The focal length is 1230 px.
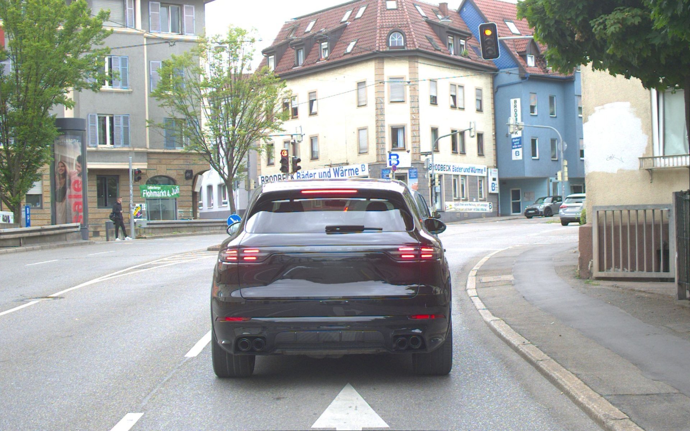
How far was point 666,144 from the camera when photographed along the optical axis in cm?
1875

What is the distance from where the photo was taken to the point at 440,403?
9.10 metres

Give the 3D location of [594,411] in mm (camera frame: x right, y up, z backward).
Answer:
(1703, -1343, -8322)

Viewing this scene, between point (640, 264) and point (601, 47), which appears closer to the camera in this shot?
point (601, 47)

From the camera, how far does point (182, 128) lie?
66.6m

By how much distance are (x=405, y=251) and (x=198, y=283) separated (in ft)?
41.0

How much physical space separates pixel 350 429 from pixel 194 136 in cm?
6423

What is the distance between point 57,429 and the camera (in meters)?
8.08

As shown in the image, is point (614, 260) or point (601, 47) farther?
point (614, 260)

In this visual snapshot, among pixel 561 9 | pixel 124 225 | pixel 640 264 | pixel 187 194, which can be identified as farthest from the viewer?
pixel 187 194

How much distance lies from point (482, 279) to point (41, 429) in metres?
13.1

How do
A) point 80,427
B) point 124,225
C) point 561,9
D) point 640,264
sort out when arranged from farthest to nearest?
point 124,225 > point 640,264 > point 561,9 > point 80,427

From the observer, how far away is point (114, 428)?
832 cm

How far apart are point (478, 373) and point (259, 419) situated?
2.59 m

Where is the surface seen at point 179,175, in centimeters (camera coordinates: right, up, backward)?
(-935, 205, -7064)

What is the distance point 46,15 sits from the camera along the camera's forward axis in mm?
40930

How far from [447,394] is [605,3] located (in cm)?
556

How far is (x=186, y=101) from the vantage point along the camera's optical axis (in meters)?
65.7

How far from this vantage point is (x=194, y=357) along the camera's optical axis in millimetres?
11742

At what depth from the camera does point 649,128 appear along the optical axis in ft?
61.9

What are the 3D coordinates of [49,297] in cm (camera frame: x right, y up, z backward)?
(-467, -137, -1964)

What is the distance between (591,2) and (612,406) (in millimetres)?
6063
